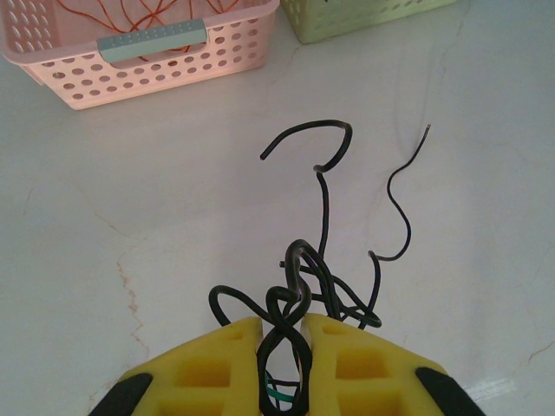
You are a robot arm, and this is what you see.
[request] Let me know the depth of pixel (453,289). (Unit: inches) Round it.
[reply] 12 in
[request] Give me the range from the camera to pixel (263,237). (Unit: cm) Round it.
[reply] 30 cm
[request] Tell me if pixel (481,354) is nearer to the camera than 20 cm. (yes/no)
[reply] No
